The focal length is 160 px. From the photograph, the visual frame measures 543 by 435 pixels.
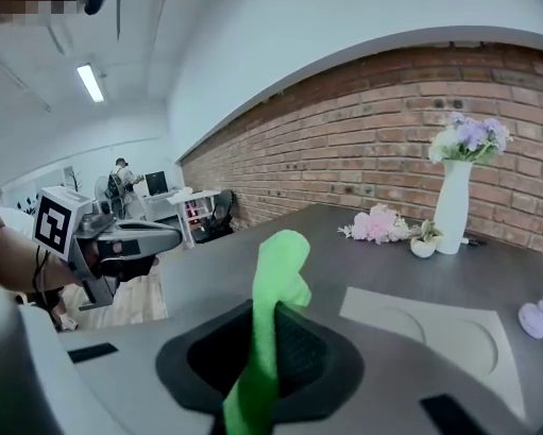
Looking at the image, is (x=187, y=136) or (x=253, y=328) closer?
(x=253, y=328)

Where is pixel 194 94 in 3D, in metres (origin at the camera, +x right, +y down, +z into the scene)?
(-0.899, -1.497, 1.548)

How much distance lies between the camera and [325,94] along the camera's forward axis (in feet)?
2.188

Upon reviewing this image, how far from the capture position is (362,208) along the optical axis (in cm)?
70.2

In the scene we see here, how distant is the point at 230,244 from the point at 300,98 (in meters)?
0.852

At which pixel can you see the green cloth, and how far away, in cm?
(276, 264), 10.9 cm

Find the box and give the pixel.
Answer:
(440, 332)

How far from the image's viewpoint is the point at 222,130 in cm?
152.6

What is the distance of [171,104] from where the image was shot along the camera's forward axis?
2.627m

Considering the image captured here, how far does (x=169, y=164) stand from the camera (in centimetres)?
336.3

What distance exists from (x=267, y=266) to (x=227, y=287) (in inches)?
9.51

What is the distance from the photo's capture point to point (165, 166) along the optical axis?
130.38 inches

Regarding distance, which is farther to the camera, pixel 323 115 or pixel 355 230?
pixel 323 115

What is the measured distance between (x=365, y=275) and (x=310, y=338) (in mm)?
297

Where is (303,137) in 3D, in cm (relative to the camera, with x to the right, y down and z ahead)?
(18.2, -44.9, 85.0)

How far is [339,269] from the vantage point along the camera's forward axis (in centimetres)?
32.8

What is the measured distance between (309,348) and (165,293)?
0.352m

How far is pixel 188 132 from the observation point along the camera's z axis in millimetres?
2006

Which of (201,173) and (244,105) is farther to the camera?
(201,173)
